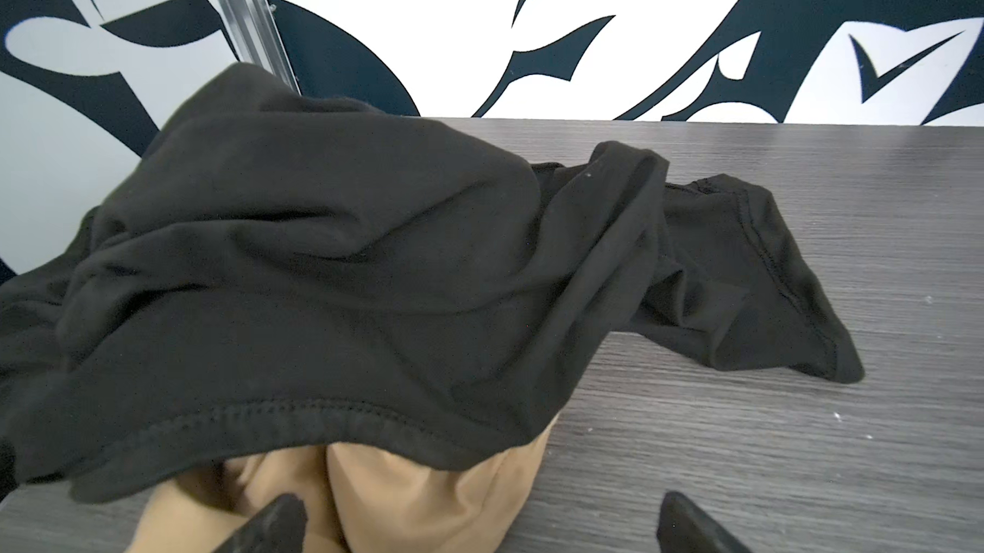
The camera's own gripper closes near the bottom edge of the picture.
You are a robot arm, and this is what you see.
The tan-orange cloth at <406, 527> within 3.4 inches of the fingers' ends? yep
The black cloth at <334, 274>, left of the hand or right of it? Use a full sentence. To grasp the black cloth at <334, 274>, the jaws have to slide left.
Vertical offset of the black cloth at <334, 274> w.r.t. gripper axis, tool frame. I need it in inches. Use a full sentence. In the gripper's frame, the black cloth at <334, 274> sits relative to its pointing line, up or down, at 1.6 inches up.
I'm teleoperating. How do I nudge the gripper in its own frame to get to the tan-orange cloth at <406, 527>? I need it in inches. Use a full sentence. Measured from the fingertips in the end effector's frame, the tan-orange cloth at <406, 527> lies 0.9 inches left, 1.0 inches down and 0.6 inches forward.
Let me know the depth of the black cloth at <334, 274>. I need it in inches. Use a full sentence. Looking through the camera, the black cloth at <334, 274> is about 5.0 inches away.
